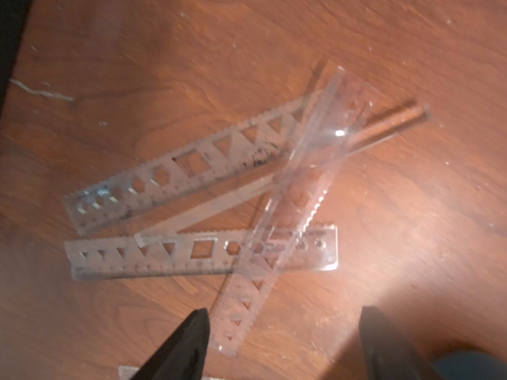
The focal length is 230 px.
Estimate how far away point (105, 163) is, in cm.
17.1
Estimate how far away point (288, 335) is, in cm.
18.2
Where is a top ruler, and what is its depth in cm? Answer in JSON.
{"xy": [252, 142], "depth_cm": 16.0}
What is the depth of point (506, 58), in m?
0.142
